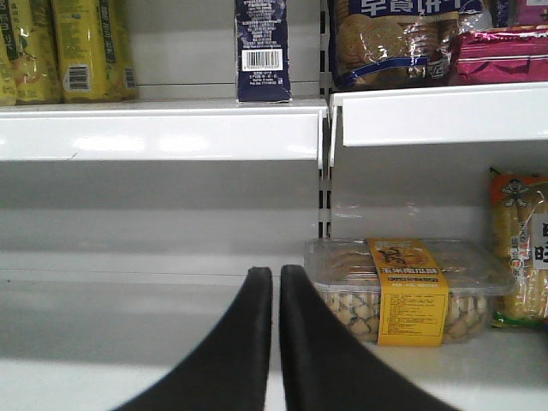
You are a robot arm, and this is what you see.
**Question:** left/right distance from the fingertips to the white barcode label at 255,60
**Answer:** Left 11 mm.

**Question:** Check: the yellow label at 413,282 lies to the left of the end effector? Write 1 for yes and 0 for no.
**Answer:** 0

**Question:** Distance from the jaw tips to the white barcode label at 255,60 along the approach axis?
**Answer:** 237 mm.

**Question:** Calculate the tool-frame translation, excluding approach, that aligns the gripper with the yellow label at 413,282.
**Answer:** Right 158 mm, down 192 mm.

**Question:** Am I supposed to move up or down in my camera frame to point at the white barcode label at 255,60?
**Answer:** Up.

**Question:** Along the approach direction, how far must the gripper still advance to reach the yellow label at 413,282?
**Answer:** 301 mm.

